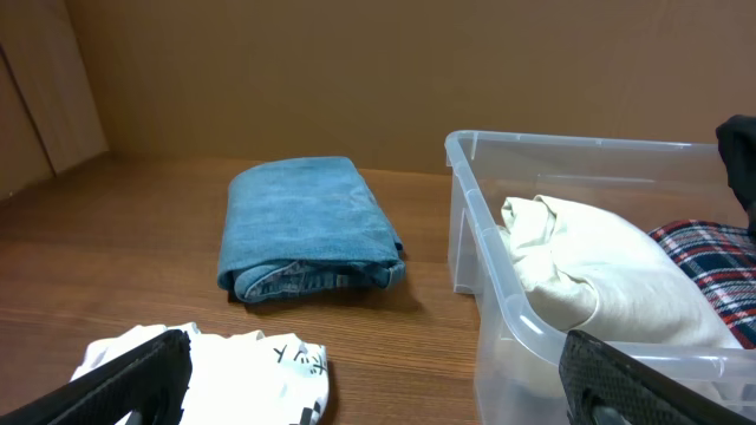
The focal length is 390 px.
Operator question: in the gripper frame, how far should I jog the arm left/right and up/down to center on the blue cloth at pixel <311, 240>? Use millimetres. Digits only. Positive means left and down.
[+62, +105]
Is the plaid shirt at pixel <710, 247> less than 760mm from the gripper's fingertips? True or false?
true
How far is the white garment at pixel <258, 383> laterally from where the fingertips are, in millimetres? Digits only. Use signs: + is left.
+77
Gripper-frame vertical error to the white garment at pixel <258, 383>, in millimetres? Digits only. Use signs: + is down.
+132
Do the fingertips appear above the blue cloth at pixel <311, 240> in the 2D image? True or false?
false
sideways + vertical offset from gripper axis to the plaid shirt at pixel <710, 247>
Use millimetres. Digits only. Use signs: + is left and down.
[-291, +101]
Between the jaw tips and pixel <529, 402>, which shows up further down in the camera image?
pixel <529, 402>
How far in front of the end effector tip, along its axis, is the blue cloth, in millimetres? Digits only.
235
